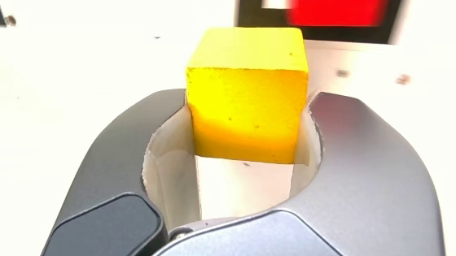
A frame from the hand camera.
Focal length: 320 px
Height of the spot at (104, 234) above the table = 171 millimetres
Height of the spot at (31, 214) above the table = 0 millimetres
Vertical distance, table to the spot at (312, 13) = 38 millimetres
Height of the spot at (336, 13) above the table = 39 millimetres
